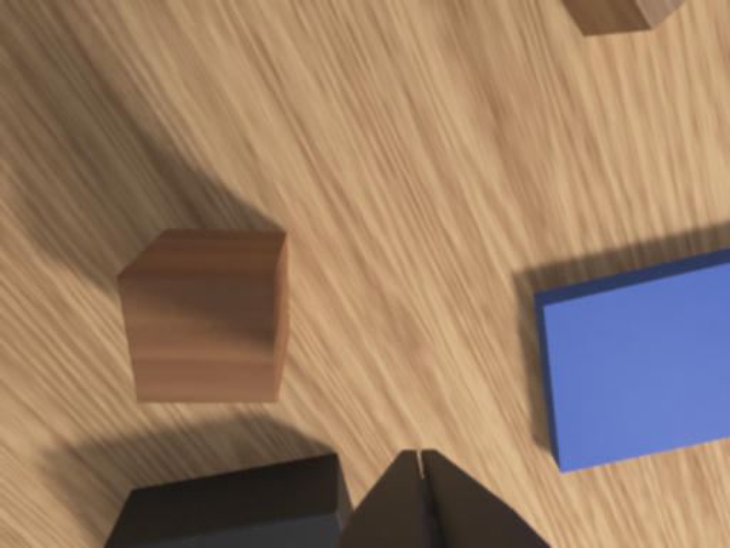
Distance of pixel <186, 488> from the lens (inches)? ~6.9 in.
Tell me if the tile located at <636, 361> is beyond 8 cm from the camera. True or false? True.
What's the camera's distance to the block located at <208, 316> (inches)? ~4.5 in.
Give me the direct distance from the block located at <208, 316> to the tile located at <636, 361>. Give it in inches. ~5.2 in.
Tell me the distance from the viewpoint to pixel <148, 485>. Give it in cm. ~18.0 cm.
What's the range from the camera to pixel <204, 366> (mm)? ~120 mm.
